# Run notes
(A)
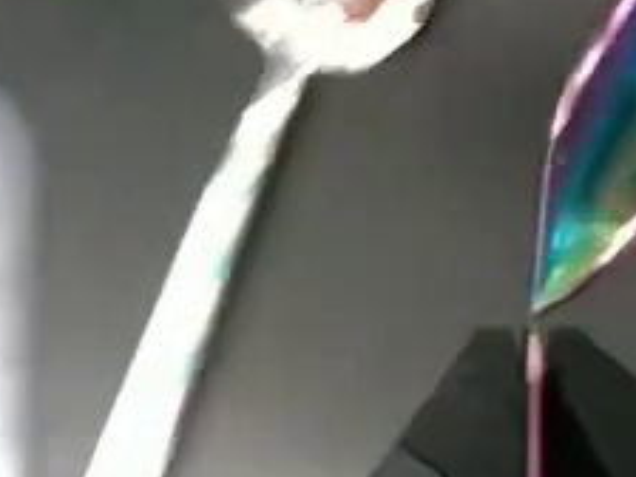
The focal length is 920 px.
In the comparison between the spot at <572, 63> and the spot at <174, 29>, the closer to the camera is the spot at <572, 63>.
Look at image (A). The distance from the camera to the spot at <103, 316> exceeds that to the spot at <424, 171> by 41 millimeters.
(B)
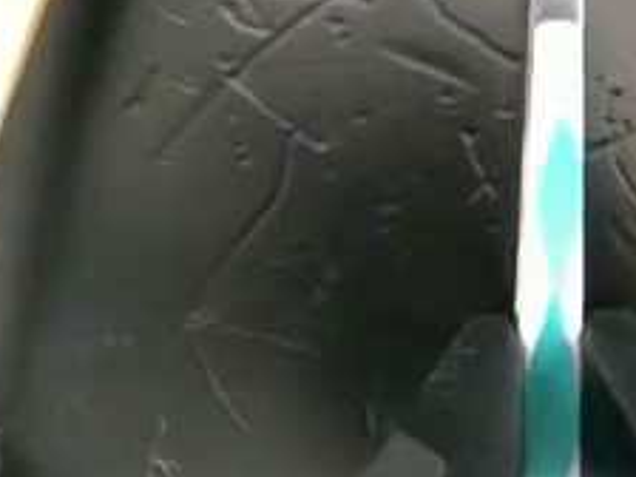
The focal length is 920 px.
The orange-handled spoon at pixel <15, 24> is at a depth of 103 millimeters.
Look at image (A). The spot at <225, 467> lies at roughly 246 millimeters from the camera.
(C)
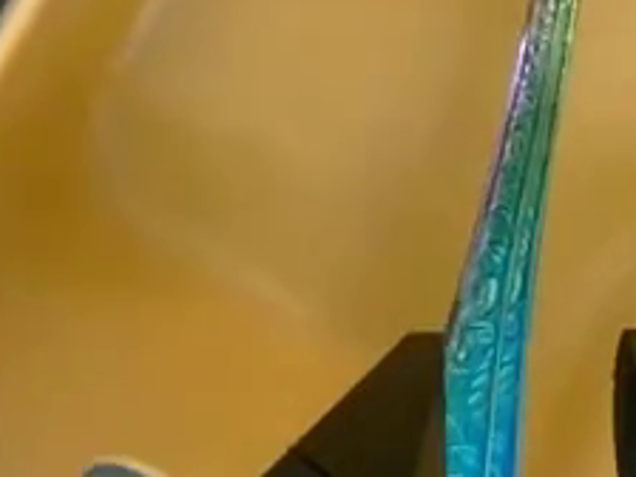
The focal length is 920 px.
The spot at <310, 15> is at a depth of 171 millimeters.
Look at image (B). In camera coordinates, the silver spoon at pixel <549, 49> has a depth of 98 millimeters.
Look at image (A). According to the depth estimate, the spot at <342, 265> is 218 millimeters from the camera.
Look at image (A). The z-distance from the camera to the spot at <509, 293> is 204 millimeters.
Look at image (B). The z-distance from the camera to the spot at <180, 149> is 105 millimeters.
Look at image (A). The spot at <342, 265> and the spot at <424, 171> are 31 millimeters apart.
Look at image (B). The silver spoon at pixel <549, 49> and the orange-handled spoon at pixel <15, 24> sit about 57 millimeters from each other.
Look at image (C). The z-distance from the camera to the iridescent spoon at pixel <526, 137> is 154 millimeters.
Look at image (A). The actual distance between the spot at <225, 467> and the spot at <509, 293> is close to 91 millimeters.
